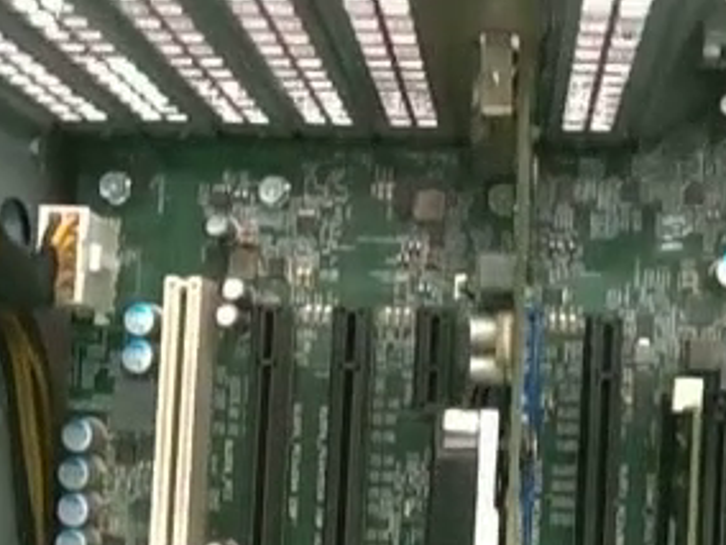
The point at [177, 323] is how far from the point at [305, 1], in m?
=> 0.095 meters or so.
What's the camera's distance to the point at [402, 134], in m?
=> Estimated at 0.253 meters.
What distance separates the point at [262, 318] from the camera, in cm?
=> 25.3 centimeters from the camera.
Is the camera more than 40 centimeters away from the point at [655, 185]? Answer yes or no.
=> No
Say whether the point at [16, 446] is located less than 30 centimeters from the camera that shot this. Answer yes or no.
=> Yes
